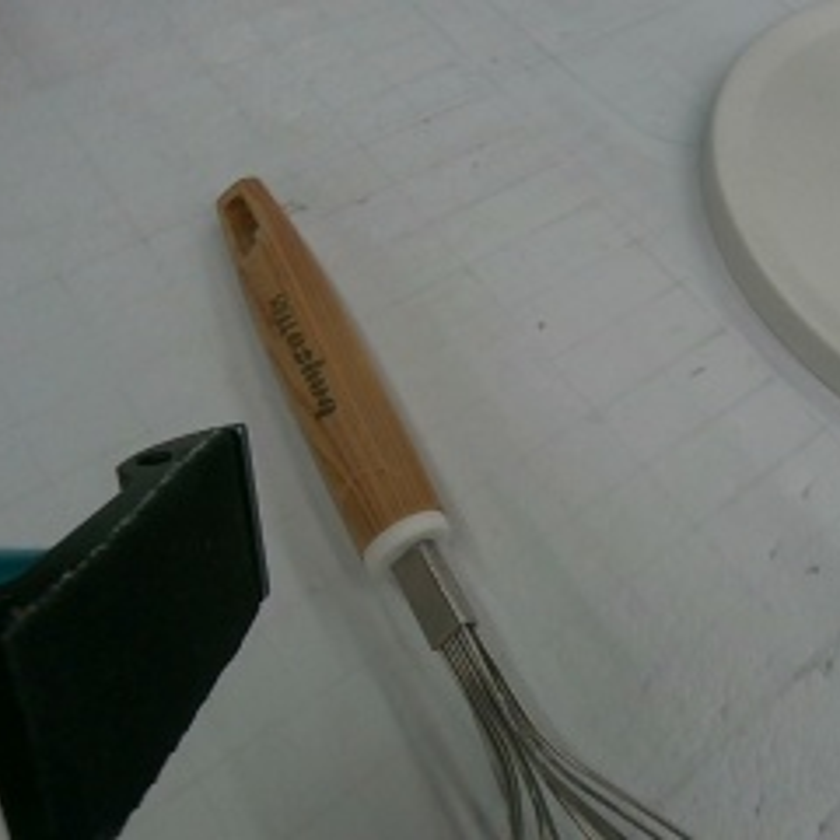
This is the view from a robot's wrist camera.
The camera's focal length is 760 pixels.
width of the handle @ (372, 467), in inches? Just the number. 0.8
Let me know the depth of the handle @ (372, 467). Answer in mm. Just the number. 156
